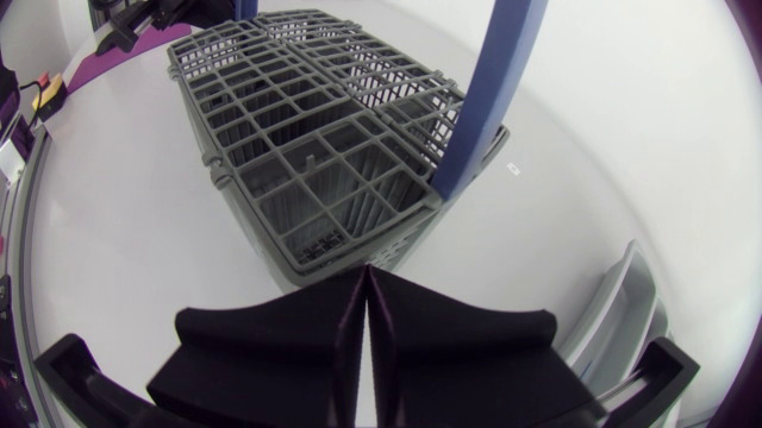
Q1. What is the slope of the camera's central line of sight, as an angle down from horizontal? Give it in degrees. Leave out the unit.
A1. 56

